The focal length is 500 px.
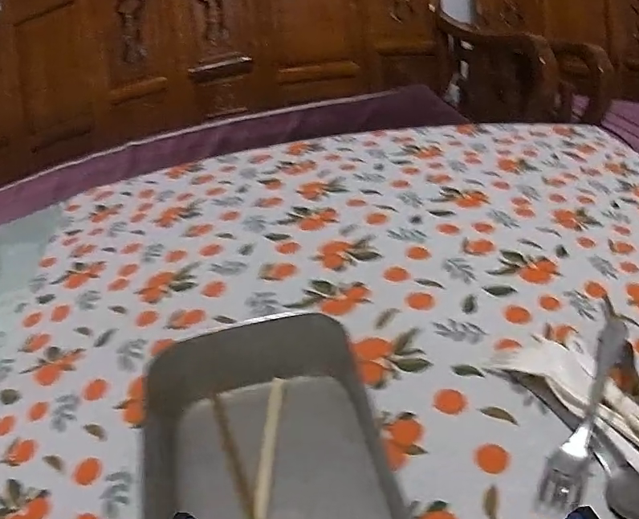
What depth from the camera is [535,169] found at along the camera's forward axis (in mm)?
588

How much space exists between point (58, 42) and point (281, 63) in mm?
630

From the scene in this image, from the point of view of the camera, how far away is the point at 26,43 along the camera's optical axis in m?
1.12

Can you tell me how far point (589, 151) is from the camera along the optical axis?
648 mm

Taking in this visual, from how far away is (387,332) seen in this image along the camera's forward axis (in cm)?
35.7

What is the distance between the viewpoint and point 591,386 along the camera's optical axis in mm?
281

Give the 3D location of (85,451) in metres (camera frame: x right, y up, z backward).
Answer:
(-0.165, -0.120, -0.294)

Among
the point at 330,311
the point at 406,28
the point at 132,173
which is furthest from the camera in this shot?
the point at 406,28

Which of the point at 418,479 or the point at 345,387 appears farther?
the point at 345,387

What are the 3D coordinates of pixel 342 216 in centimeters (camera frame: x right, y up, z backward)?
(2.3, 4.4, -50.8)

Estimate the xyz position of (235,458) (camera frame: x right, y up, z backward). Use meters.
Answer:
(-0.052, -0.116, -0.275)

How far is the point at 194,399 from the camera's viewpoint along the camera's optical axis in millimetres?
310

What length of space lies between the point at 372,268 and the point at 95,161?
98.6 centimetres

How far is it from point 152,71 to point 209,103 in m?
0.18

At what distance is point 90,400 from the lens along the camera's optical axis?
333mm

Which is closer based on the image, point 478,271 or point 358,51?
point 478,271

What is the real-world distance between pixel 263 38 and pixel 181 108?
276 millimetres

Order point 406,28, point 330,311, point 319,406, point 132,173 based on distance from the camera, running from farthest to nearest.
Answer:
point 406,28 > point 132,173 > point 330,311 > point 319,406

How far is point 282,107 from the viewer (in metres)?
1.27

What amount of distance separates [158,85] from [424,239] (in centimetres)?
103.3

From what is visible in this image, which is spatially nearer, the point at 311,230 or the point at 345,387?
the point at 345,387

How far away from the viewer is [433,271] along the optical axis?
0.42 metres

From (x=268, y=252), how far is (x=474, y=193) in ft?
0.79
